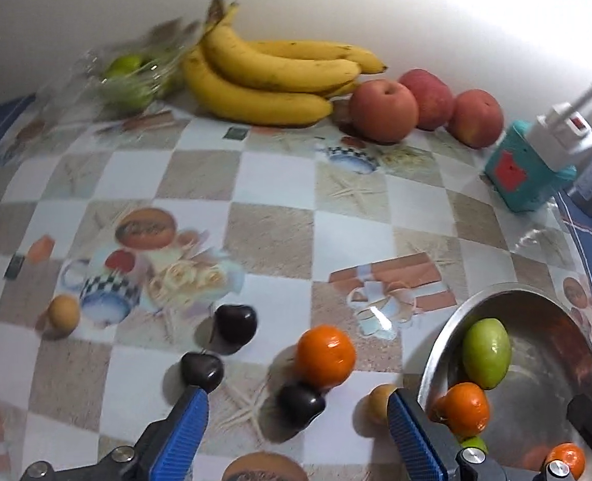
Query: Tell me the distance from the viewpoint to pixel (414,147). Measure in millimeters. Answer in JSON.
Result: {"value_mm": 336}
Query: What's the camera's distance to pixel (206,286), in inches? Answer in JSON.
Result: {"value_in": 8.4}
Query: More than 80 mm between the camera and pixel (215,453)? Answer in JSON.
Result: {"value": true}
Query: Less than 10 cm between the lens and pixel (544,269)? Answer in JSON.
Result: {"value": false}
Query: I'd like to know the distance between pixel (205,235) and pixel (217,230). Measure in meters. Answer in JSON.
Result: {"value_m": 0.010}
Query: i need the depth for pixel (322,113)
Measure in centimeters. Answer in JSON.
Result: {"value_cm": 31.1}
